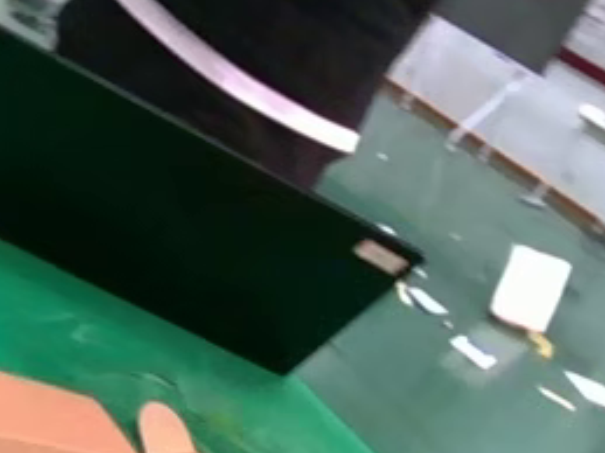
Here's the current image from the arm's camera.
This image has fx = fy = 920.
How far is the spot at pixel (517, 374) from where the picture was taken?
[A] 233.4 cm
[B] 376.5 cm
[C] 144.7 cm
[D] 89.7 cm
[B] 376.5 cm

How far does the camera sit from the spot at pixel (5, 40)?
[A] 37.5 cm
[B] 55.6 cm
[B] 55.6 cm

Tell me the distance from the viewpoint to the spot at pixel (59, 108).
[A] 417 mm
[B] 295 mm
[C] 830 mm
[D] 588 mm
[D] 588 mm

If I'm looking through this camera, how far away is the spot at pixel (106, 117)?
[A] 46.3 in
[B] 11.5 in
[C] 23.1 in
[C] 23.1 in

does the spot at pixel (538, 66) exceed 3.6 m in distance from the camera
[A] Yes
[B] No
[A] Yes

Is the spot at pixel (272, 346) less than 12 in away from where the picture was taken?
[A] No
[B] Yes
[A] No

